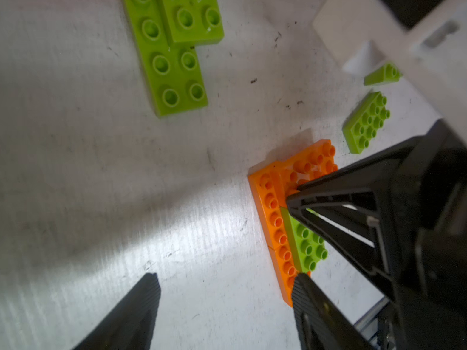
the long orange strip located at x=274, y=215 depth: 163 millimetres
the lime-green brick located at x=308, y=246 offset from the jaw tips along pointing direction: 67 millimetres
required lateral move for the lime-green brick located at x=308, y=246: Right
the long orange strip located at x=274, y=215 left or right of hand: Right
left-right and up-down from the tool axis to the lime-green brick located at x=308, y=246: 73 millimetres right, 47 millimetres down
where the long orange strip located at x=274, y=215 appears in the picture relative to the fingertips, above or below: Above
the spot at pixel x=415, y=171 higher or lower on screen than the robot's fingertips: Higher
